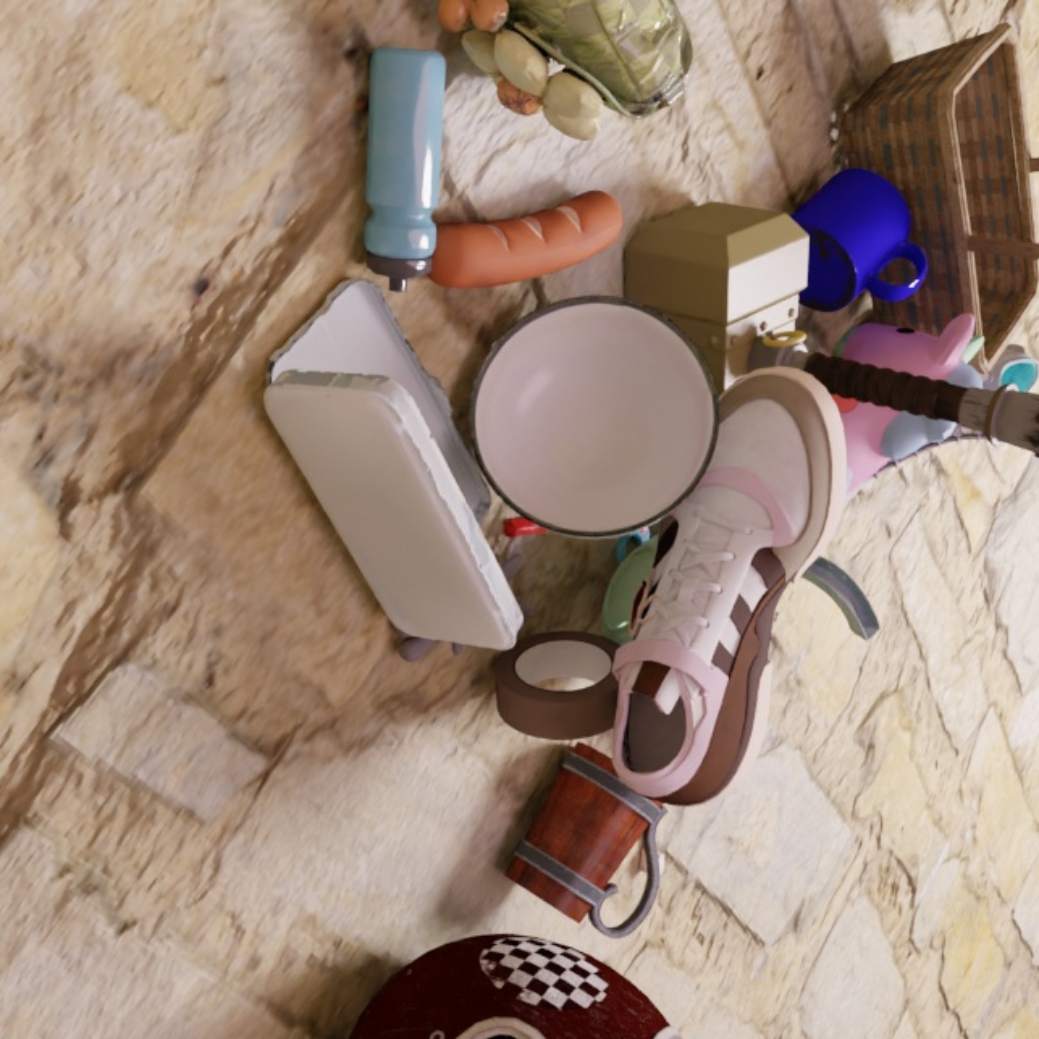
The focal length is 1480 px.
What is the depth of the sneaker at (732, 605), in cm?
93.2
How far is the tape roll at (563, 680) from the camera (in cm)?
101.1
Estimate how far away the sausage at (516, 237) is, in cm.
90.2
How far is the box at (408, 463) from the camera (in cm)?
84.1
